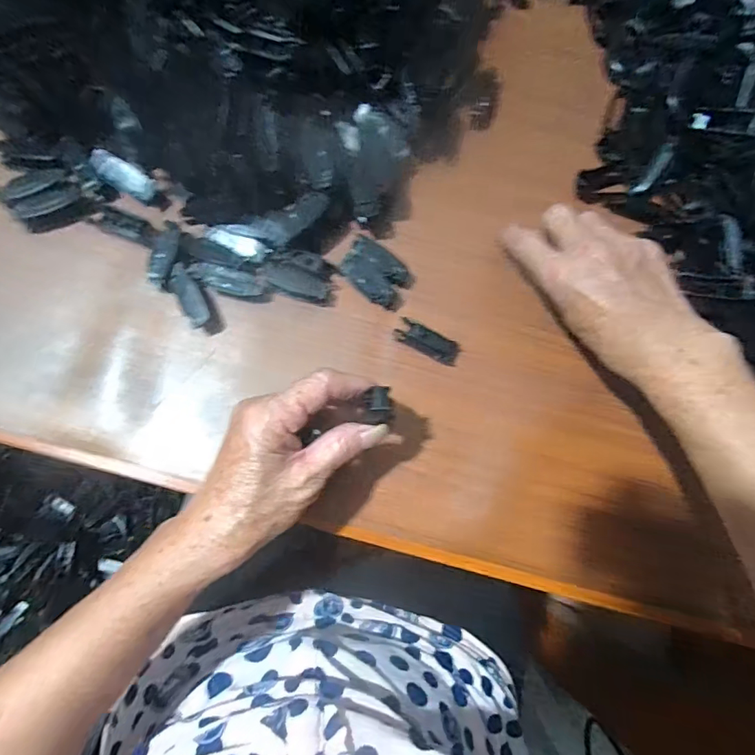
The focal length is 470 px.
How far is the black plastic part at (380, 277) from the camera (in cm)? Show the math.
Edge pixels: (352, 241), (408, 288)
True size: about 5.6 cm
Apparent size = sqrt((408 - 352)^2 + (288 - 241)^2) = 73 px
Distance = focal length * true size / apparent size = 470 * 5.6 / 73 = 36.1 cm
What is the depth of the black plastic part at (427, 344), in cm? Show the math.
Edge pixels: (396, 328), (456, 360)
True size: about 5.1 cm
Apparent size = sqrt((456 - 396)^2 + (360 - 328)^2) = 68 px
Distance = focal length * true size / apparent size = 470 * 5.1 / 68 = 35.2 cm
